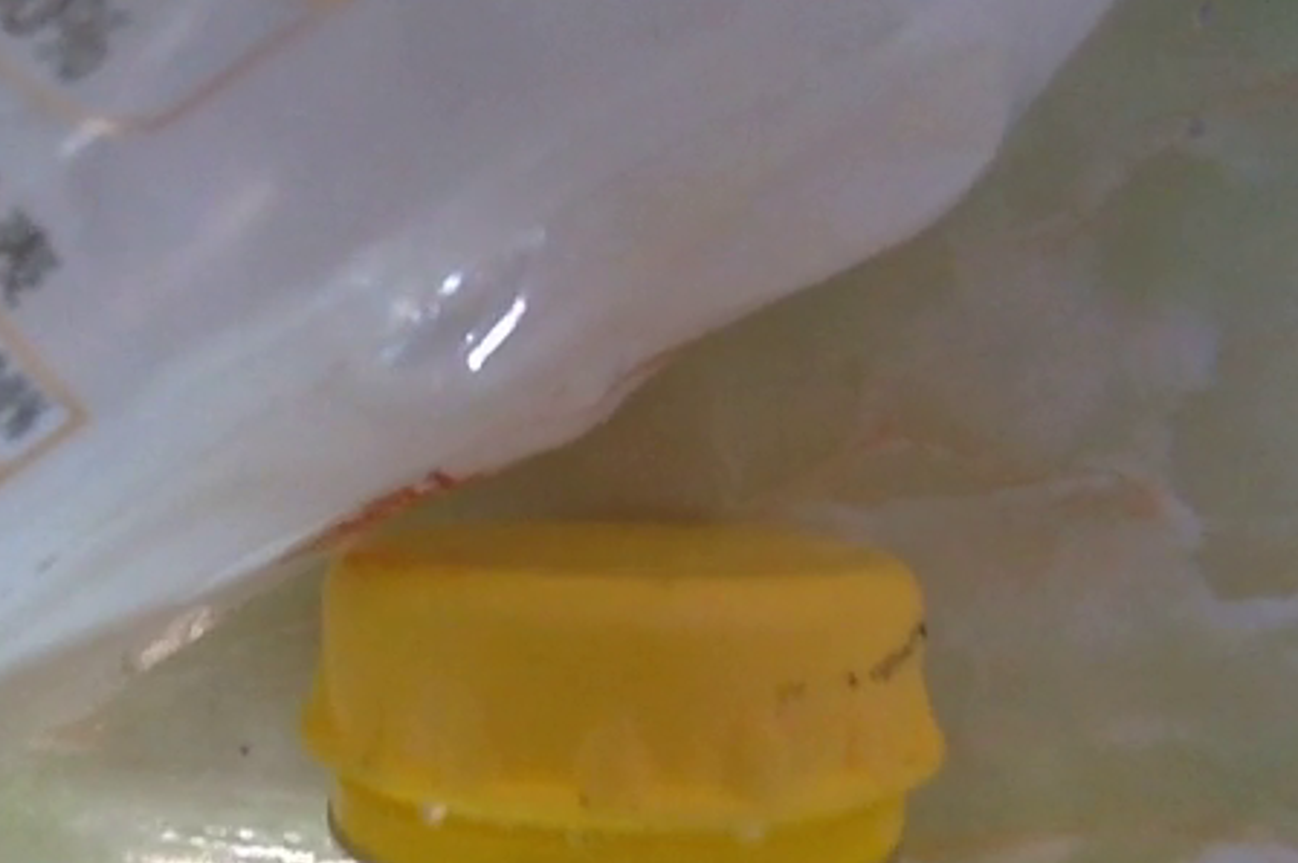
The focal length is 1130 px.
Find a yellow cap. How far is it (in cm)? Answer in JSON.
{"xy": [624, 693], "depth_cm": 6.5}
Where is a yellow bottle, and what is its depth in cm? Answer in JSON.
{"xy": [630, 751], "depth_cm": 6.4}
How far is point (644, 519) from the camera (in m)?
0.102
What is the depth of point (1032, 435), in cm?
9.5
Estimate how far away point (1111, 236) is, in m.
0.090
